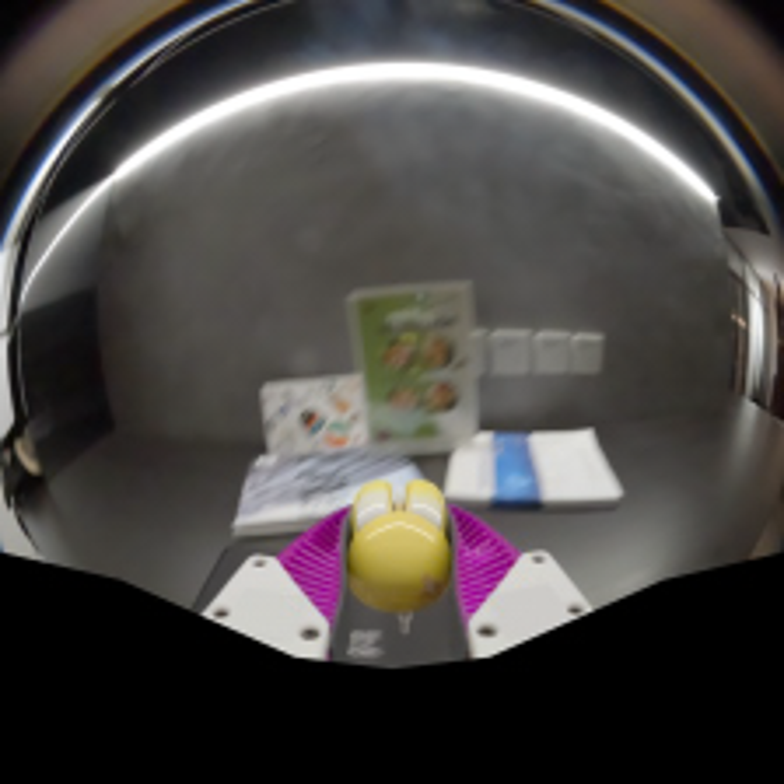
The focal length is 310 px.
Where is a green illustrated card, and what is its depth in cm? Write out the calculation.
Location: (411, 344)
Edge pixels: (410, 288), (419, 453)
Span in pixels = √((419 − 410)² + (453 − 288)²) = 165 px
True span ≈ 31.1 cm
Depth = focal length × true span / span in pixels = 310 × 31.1 / 165 = 58.4 cm
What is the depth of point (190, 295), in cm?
58.6
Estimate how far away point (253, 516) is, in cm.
39.1
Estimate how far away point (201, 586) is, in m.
0.259
